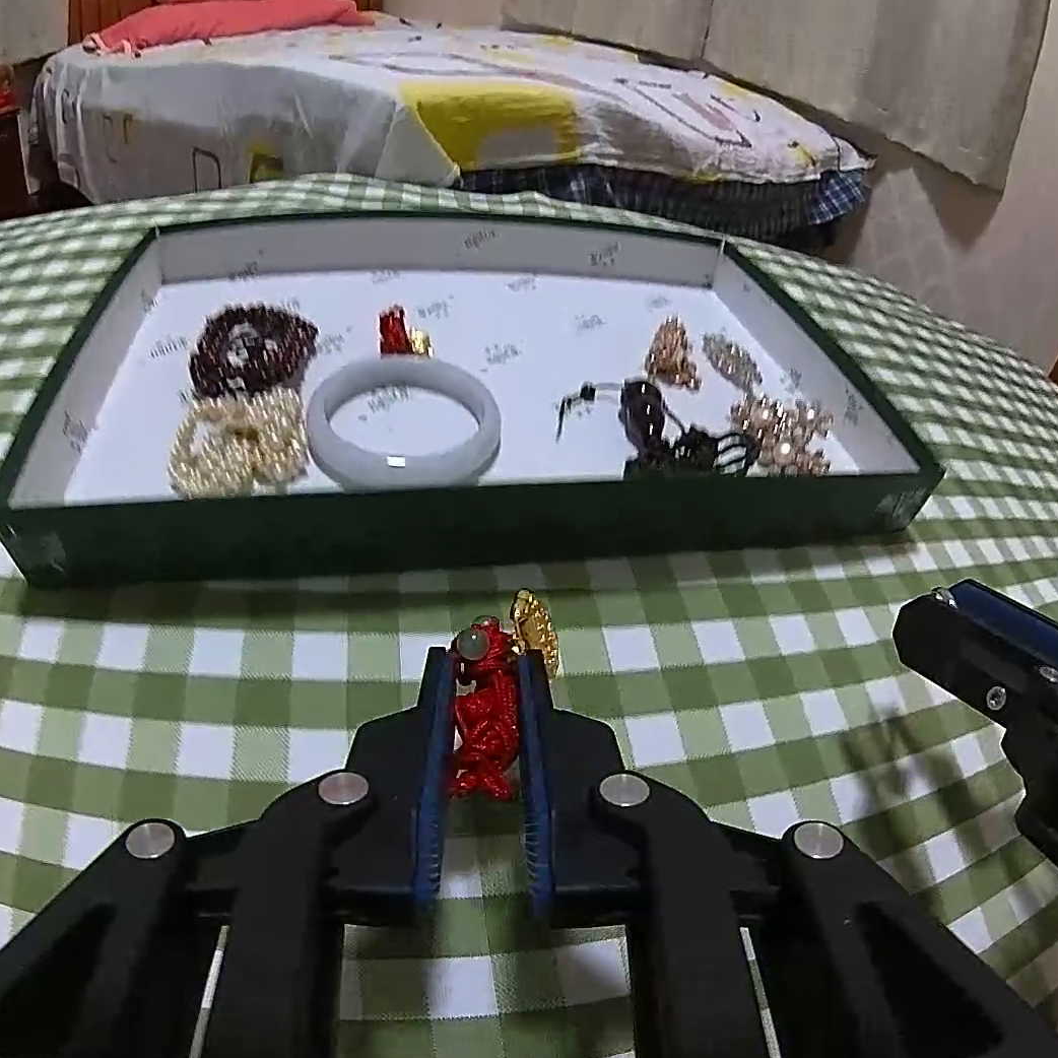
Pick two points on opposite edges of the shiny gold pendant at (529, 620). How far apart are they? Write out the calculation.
Real size: about 2.0 cm
Edges: (519, 589), (548, 676)
Size in pixels = sqrt((548 - 519)^2 + (676 - 589)^2) = 92 px
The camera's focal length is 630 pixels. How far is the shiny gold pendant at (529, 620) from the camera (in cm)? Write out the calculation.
Depth = focal length * real size / size in pixels = 630 * 2.0 / 92 = 13.7 cm
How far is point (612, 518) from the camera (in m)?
0.180
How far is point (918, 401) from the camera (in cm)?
31.3
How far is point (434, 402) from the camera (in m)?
0.239
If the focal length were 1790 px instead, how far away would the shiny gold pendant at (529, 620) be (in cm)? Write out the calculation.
Depth = focal length * real size / size in pixels = 1790 * 2.0 / 92 = 38.9 cm
